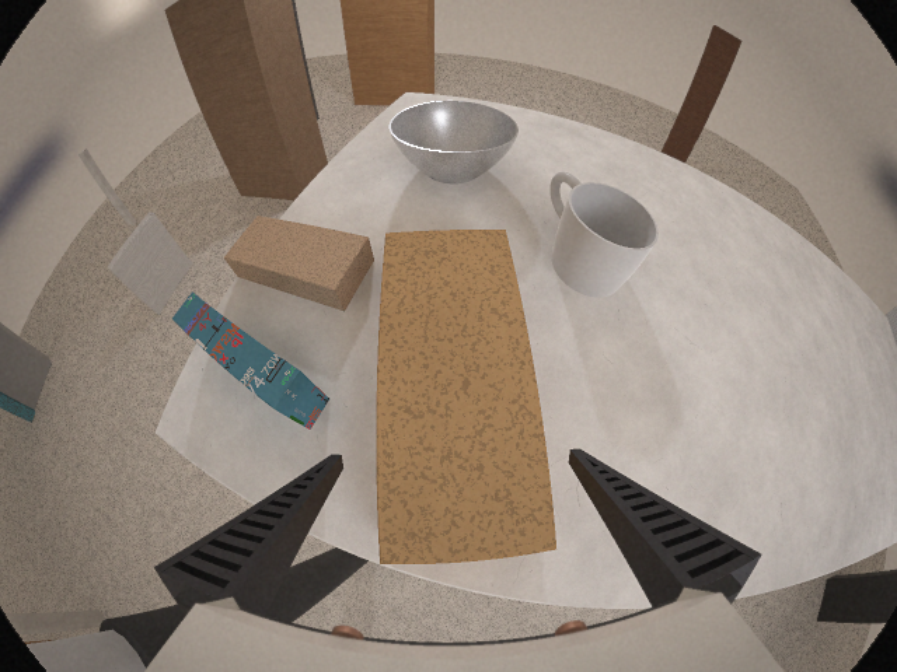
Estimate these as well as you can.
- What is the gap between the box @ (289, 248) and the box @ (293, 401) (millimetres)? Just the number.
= 48
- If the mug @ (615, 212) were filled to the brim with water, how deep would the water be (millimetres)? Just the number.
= 61
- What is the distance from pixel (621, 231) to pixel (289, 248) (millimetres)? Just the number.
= 284
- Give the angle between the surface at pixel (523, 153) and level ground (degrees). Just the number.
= 0
